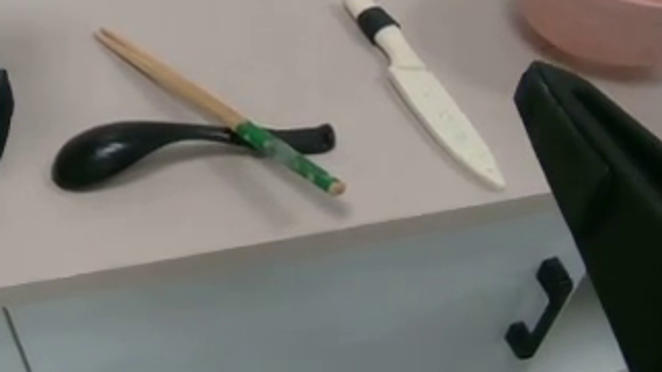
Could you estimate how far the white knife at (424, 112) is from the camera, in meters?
0.42 meters from the camera.
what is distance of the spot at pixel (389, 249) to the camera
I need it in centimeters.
About 42 centimeters.
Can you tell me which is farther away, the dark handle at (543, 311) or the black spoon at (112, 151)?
The dark handle lies farther out.
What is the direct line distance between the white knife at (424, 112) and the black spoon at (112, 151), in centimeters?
Estimated: 19 centimeters.
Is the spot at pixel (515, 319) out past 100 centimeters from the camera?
No
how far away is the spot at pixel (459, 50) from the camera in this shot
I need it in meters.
Its depth is about 0.49 meters.
